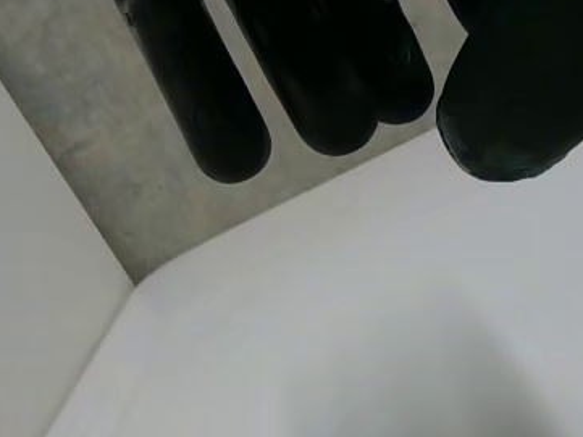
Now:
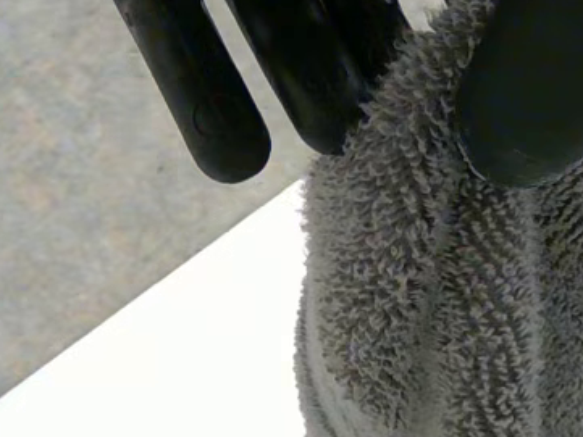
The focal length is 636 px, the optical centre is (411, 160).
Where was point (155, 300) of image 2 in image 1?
[387, 160]
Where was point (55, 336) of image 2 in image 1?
[286, 181]
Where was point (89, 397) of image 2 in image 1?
[311, 225]
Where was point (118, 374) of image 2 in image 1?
[342, 208]
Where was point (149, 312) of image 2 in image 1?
[379, 168]
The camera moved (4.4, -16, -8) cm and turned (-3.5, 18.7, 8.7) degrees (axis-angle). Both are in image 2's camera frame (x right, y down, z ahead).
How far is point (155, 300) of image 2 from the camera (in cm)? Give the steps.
In image 1: (387, 160)
Lens distortion: small
With the camera's turn undone = (387, 160) rotated by (3.5, -18.7, -8.7) degrees = (166, 140)
Disparity in y = 140 - 300 = -160 px
Pixels from centre = 140 - 160 = -20 px
Depth = (focal length * move down - pixels from centre * move ahead) / disparity = (636 * (-16) - (-20) * (-8)) / (-160) = (-10176 - 160) / (-160) = -10336 / (-160) = 64.6 cm
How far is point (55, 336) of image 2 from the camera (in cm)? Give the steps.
In image 1: (286, 181)
Lens distortion: small
With the camera's turn undone = (286, 181) rotated by (3.5, -18.7, -8.7) degrees = (50, 180)
Disparity in y = 180 - 336 = -156 px
Pixels from centre = 180 - 160 = 20 px
Depth = (focal length * move down - pixels from centre * move ahead) / disparity = (636 * (-16) - 20 * (-8)) / (-156) = (-10176 - (-160)) / (-156) = -10016 / (-156) = 64.2 cm
